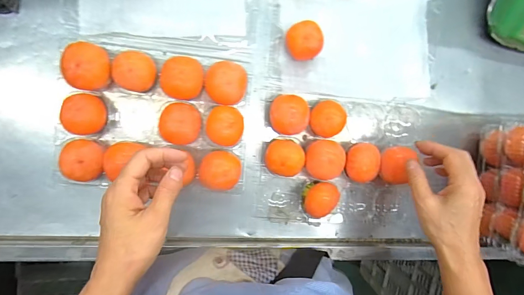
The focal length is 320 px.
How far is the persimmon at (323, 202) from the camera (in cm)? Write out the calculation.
Edges: (302, 200), (339, 200)
Physical span ≈ 4.8 cm
Span in the image = 339 - 302 = 37 px
Depth = focal length · physical span / span in the image = 320 · 4.8 / 37 = 41.5 cm
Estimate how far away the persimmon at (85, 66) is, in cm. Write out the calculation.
Edges: (59, 66), (110, 66)
Physical span ≈ 5.7 cm
Span in the image = 110 - 59 = 51 px
Depth = focal length · physical span / span in the image = 320 · 5.7 / 51 = 35.8 cm
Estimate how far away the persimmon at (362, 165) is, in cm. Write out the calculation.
Edges: (362, 142), (362, 182)
Physical span ≈ 5.3 cm
Span in the image = 182 - 142 = 40 px
Depth = focal length · physical span / span in the image = 320 · 5.3 / 40 = 42.4 cm
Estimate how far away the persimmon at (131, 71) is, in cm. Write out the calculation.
Edges: (111, 71), (157, 71)
Physical span ≈ 5.4 cm
Span in the image = 157 - 111 = 46 px
Depth = focal length · physical span / span in the image = 320 · 5.4 / 46 = 37.6 cm
